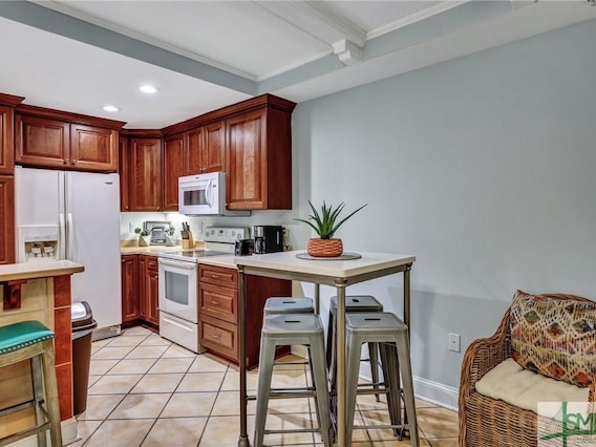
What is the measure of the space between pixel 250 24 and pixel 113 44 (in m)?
0.86

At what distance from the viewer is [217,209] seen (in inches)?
142

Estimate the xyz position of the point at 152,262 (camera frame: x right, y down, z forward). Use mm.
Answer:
(-1571, 426, 4056)

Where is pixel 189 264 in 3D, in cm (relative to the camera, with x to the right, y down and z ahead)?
(-100, 38, 344)

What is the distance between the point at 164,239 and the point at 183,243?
0.46 m

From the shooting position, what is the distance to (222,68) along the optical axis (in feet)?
9.54

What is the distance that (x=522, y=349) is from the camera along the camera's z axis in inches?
74.7

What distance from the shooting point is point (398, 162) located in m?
2.70

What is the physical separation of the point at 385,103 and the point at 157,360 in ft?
9.44

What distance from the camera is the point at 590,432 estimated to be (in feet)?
4.60

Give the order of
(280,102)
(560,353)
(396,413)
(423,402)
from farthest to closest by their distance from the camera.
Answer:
(280,102), (423,402), (396,413), (560,353)

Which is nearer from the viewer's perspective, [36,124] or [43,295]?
[43,295]

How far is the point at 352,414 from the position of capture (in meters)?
1.72

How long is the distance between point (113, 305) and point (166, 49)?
8.66 ft

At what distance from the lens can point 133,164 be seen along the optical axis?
4.52 m

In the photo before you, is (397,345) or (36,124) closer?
(397,345)

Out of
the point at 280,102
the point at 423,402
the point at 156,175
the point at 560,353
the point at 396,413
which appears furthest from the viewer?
the point at 156,175

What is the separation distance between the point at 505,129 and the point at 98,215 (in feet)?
12.0

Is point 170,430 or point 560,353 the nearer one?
point 560,353

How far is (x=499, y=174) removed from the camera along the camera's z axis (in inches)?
87.8

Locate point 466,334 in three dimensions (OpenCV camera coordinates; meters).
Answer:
(1.09, 0.72, 2.36)

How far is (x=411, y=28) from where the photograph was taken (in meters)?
2.22

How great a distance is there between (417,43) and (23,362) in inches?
110
